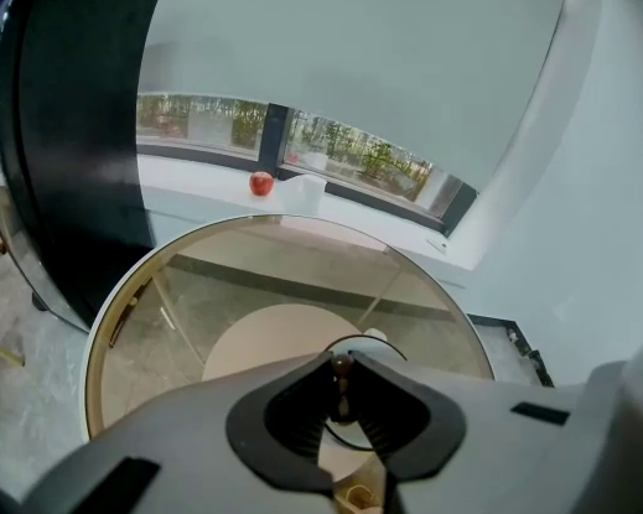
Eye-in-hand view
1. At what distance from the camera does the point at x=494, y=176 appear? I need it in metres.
About 0.586 meters
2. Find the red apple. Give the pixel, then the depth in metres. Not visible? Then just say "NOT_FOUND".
x=262, y=183, 0.588 meters
